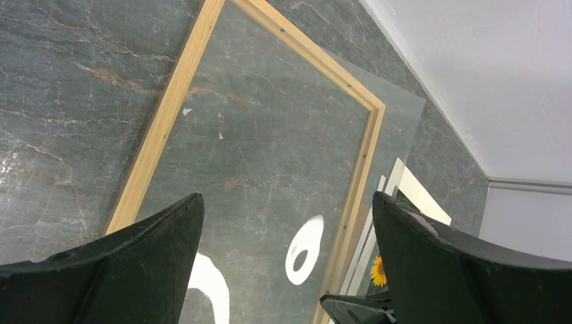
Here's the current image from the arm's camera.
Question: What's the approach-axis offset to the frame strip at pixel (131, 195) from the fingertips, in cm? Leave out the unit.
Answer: 7.5

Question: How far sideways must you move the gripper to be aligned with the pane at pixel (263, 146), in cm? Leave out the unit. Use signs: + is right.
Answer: -3.2

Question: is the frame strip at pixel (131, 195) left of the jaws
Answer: yes

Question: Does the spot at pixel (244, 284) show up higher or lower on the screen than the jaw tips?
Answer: lower

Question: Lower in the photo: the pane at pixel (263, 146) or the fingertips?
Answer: the fingertips

